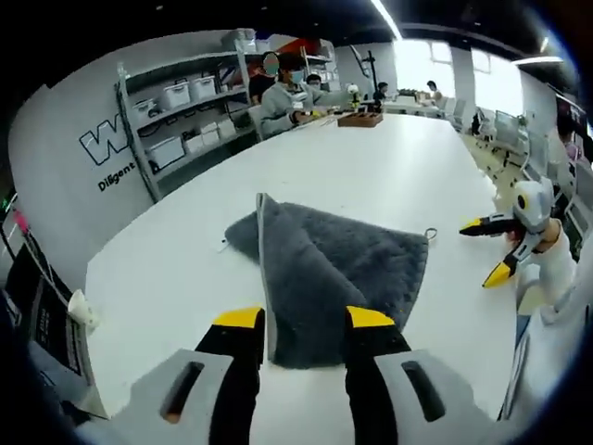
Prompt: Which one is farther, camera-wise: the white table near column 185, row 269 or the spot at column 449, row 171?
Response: The spot at column 449, row 171 is farther.

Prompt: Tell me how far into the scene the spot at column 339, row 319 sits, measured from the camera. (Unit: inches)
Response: Looks like 7.7 inches.

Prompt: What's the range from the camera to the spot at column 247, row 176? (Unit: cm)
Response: I'd estimate 70.2 centimetres.

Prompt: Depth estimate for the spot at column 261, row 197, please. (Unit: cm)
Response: I'd say 39.4 centimetres.

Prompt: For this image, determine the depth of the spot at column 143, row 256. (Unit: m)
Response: Estimated at 0.419 metres.

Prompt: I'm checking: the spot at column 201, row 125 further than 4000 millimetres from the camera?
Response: Nope.

